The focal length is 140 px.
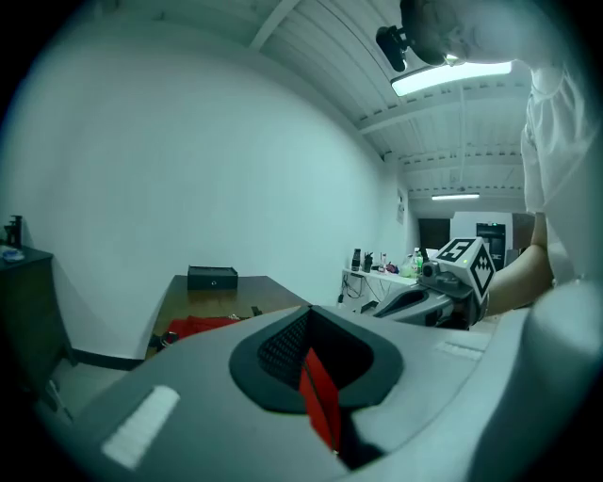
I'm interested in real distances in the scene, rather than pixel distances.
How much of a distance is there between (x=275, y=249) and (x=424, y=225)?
18.992ft

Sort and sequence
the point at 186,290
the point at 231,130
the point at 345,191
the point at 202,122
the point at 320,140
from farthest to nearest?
the point at 345,191, the point at 320,140, the point at 231,130, the point at 202,122, the point at 186,290

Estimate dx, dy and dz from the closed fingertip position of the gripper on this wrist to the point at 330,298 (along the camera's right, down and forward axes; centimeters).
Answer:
(28.3, 59.2, 136.3)

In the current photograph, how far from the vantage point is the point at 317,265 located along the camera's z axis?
1319 mm

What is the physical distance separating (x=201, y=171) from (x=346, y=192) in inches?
54.59

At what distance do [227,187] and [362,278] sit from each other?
1.55 meters

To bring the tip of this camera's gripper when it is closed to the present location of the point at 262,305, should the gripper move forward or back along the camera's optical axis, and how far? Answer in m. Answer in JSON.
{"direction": "forward", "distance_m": 0.441}

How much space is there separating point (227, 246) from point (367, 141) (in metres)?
2.44

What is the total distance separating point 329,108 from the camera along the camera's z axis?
129.6 centimetres

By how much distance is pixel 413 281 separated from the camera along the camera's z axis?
111.2 centimetres

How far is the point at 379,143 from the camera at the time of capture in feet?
6.69

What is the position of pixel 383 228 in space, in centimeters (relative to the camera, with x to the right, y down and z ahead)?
(134.9, -19.7, 220.2)

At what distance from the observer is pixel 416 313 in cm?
12.4

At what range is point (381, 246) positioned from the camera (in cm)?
221.3

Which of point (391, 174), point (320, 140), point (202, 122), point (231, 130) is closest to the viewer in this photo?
point (202, 122)

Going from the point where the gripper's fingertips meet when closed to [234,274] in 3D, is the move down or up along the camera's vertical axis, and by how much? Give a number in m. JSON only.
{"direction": "down", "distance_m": 0.123}

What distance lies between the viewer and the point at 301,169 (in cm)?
111.8

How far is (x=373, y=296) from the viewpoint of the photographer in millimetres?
2085

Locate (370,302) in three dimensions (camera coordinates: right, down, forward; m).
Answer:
(1.077, 1.008, 2.052)

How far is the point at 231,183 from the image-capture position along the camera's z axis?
79.6 centimetres

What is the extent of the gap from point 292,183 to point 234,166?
0.46 metres

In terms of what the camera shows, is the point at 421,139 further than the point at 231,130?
Yes

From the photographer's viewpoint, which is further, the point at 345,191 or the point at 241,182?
the point at 345,191

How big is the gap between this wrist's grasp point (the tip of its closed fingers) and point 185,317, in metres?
0.49

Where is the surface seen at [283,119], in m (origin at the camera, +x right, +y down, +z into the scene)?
(-0.168, -0.999, 0.959)

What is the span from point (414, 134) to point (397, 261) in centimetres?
216.8
